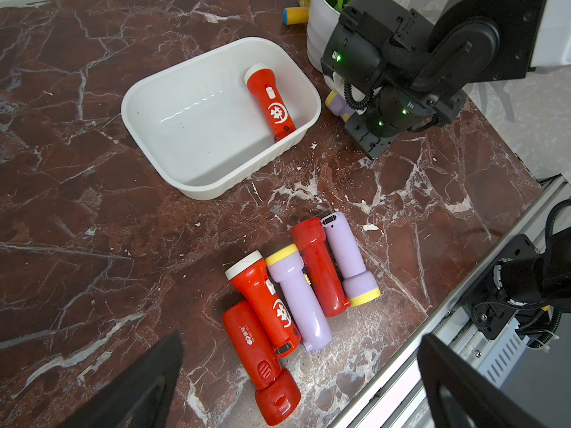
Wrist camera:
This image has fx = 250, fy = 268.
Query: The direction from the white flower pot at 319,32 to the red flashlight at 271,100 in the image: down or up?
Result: down
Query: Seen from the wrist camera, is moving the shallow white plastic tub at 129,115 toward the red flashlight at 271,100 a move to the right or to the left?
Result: right
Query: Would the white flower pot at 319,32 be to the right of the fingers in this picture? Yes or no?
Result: yes
